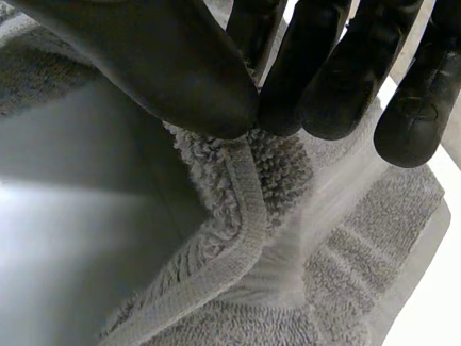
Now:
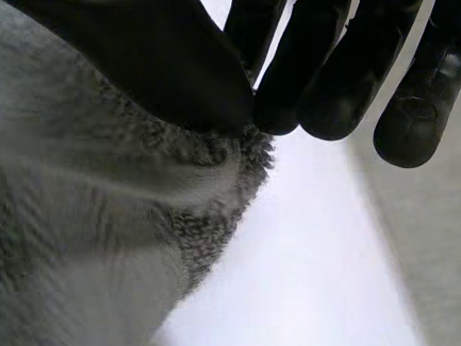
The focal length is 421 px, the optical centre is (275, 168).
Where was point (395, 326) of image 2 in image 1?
out of view
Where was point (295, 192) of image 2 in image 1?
[451, 237]
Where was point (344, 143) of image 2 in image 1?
out of view
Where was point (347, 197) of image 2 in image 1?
out of view
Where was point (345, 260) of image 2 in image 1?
out of view
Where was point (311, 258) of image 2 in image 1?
out of view
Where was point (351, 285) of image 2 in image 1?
out of view
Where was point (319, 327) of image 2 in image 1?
out of view
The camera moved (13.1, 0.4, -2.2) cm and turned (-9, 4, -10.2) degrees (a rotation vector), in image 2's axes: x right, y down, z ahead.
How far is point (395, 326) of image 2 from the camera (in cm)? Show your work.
Match in image 1: out of view, so can't triangulate
Depth ≈ 57.4 cm
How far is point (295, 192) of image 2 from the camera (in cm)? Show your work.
Match in image 1: (451, 237)
Lens distortion: small
With the camera's turn undone = (451, 237) rotated by (9, -4, 10.2) degrees = (406, 196)
Parallax in x = 406 - 295 = 111 px
Pixels from centre = 406 - 275 = 131 px
Depth = (focal length * move right - pixels from centre * move ahead) / parallax = (421 * 13.1 - 131 * (-2.2)) / 111 = (5515.1 - (-288.2)) / 111 = 5803.3 / 111 = 52.3 cm
